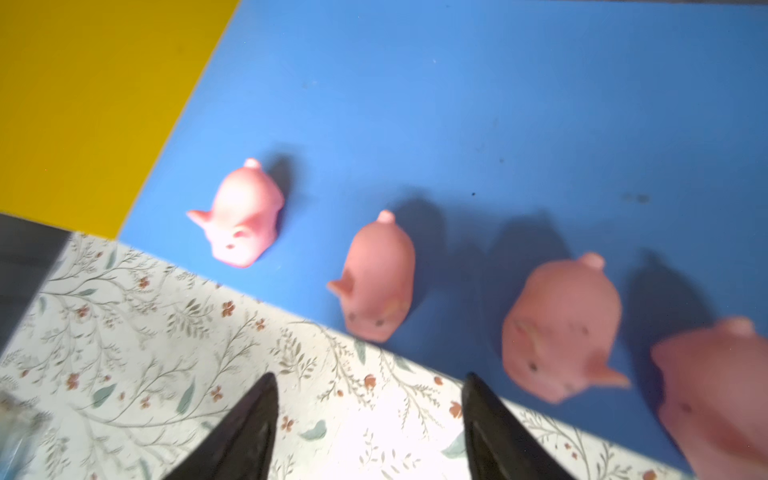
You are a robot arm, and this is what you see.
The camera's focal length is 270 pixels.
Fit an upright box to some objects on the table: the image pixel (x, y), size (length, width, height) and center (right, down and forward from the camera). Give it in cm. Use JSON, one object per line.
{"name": "pink pig toy", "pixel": [558, 337], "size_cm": [4.7, 3.4, 2.5], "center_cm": [6.2, 2.9, 10.5]}
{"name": "pink pig toy", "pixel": [374, 289], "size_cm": [4.8, 3.1, 2.4], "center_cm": [-0.1, 1.6, 11.9]}
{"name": "pink pig toy", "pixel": [239, 226], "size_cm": [4.3, 3.3, 2.6], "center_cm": [-6.8, -1.0, 13.6]}

